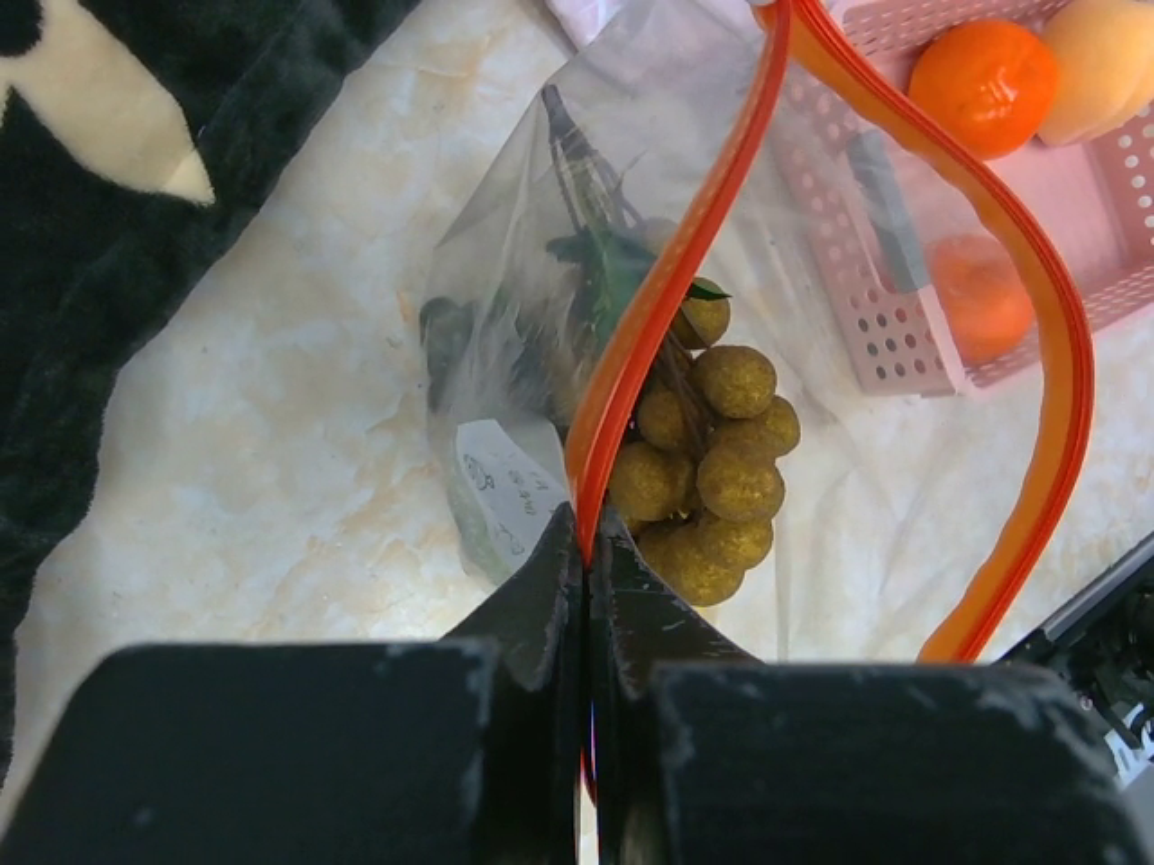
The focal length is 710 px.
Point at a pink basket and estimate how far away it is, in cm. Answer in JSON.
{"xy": [1088, 193], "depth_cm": 50.1}
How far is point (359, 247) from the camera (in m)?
0.339
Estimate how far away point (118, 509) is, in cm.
30.0
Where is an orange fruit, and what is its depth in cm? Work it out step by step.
Pixel: (983, 80)
Opposite edges: (938, 38), (1039, 125)
Size in pixels = √((1039 - 938)² + (125 - 38)²) = 133 px
Actual size ≈ 8.2 cm
Distance = focal length · actual size / size in pixels = 710 · 8.2 / 133 = 43.8 cm
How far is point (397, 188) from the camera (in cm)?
34.6
